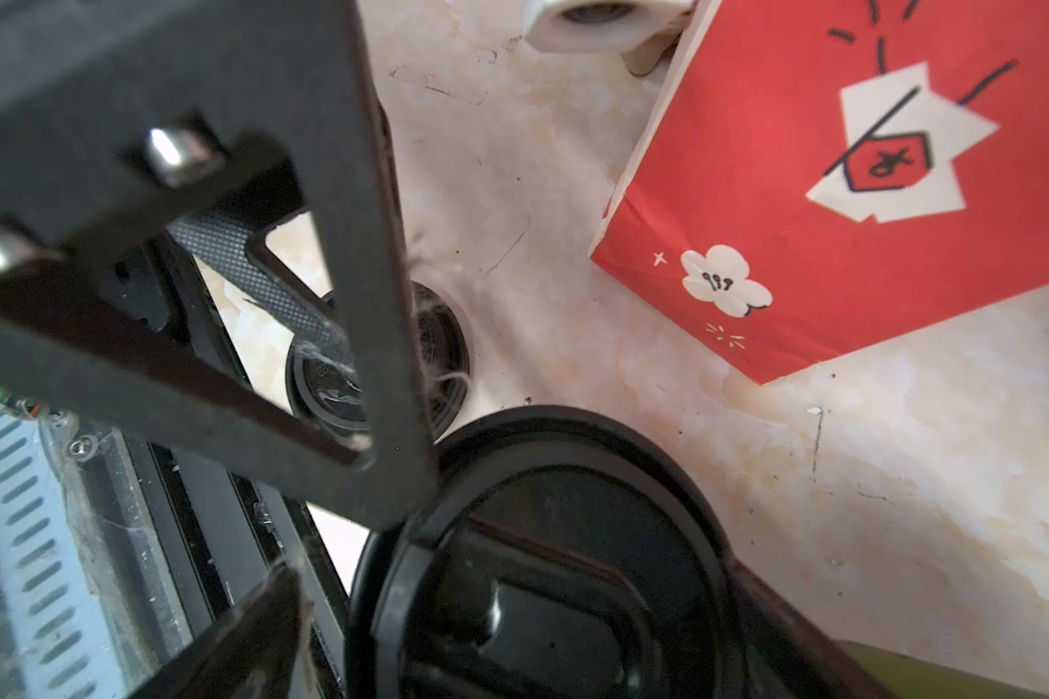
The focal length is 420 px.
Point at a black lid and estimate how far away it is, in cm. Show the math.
Position in the image: (541, 607)
Opposite edges: (356, 574), (721, 571)
Span in the image = √((721 - 356)² + (574 - 571)²) = 365 px
Real span ≈ 8.2 cm
Distance = focal length × real span / span in the image = 420 × 8.2 / 365 = 9.4 cm
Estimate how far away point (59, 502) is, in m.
0.208
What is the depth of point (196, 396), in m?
0.062
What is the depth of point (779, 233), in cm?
13.8
